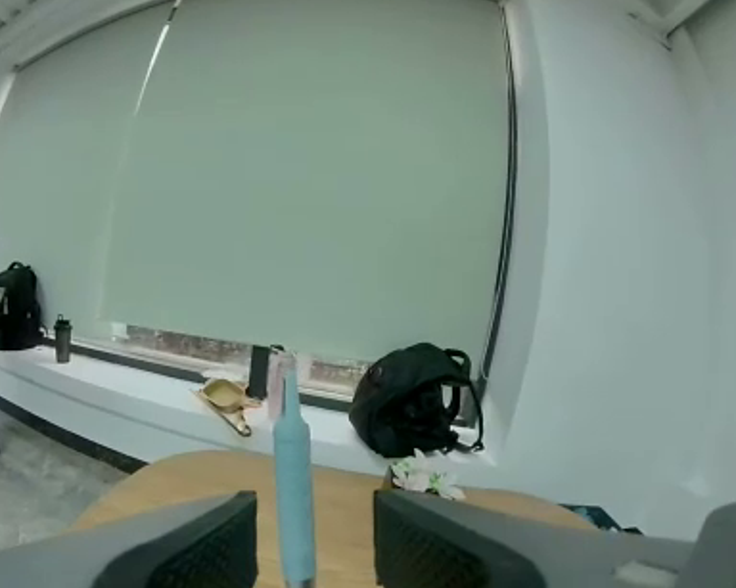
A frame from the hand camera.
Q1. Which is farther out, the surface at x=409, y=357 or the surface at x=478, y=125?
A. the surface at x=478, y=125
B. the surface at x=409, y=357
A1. A

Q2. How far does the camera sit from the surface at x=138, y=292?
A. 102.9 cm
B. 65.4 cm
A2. A

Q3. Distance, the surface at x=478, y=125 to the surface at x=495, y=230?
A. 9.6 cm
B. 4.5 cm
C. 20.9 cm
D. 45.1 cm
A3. D

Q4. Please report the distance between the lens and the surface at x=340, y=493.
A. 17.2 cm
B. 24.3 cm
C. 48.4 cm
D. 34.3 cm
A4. C

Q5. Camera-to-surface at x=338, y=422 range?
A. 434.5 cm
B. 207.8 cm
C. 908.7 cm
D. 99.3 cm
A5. D

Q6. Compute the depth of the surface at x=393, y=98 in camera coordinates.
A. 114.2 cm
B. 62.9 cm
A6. A

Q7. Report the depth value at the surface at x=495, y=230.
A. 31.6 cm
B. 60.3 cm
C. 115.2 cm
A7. C

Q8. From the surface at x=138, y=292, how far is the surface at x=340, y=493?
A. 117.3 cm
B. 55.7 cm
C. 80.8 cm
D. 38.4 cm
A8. A

